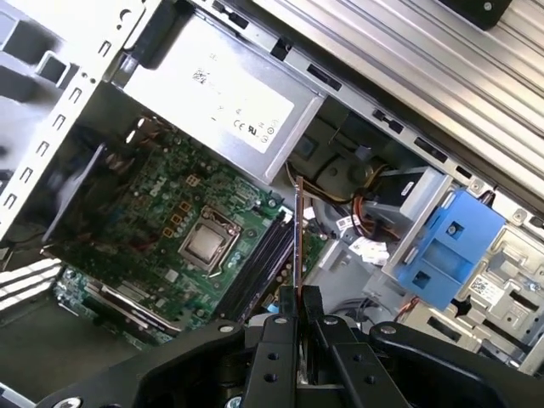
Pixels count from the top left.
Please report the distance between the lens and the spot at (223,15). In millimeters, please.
233 mm.
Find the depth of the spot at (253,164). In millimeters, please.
250 mm.
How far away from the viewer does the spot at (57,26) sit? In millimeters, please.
391 mm.
